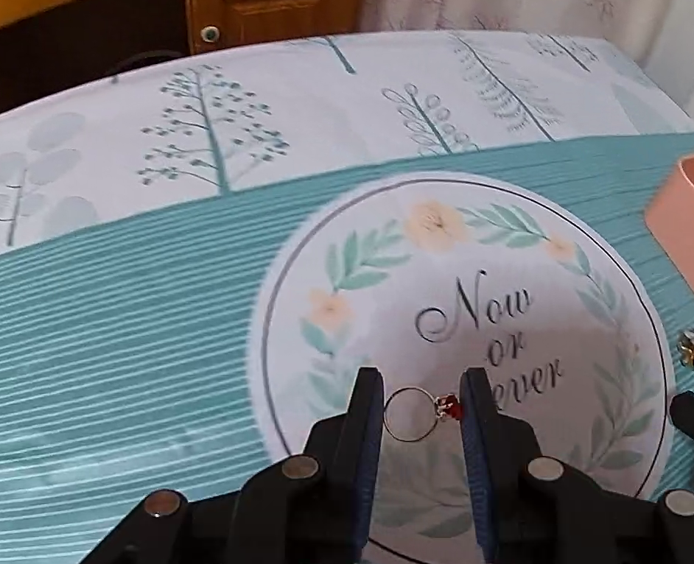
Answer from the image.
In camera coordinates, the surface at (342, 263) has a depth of 20 centimetres.
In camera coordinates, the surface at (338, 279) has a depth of 20 centimetres.
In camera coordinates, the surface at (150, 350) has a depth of 17 centimetres.
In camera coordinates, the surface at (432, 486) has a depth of 15 centimetres.
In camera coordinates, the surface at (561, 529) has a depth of 6 centimetres.
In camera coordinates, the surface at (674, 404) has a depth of 16 centimetres.
